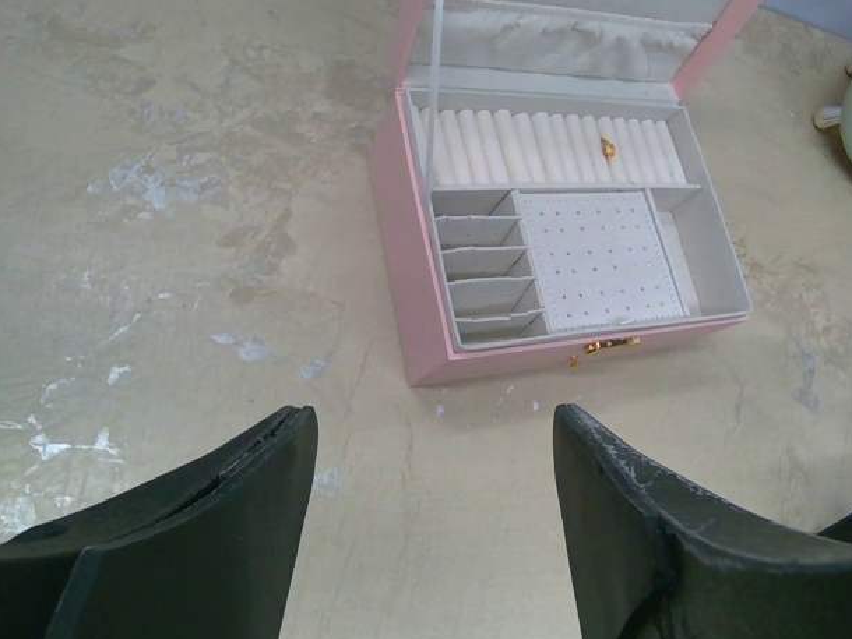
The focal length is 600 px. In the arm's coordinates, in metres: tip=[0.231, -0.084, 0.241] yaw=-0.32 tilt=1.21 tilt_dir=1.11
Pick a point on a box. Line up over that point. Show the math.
Box: at (564, 265)
Going straight down, the gripper lands at: (309, 488)
Error right in the image: about 0.134 m
Error up in the image: about 0.132 m
Image right, in the arm's axes = (cos(yaw), sin(yaw)) = (cos(-0.32), sin(-0.32)) = (0.949, -0.315)
Image up, in the arm's axes = (-sin(yaw), cos(yaw)) = (0.315, 0.949)
Move = error right * image right + error up * image up = 0.134 * (0.949, -0.315) + 0.132 * (0.315, 0.949) = (0.169, 0.083) m
Goal = tip + move = (0.231, -0.084) + (0.169, 0.083) = (0.400, -0.001) m
Length of the move = sqrt(0.169^2 + 0.083^2) = 0.188 m
Lined up before moving (within 0.02 m)? 0.188 >= 0.02, so no
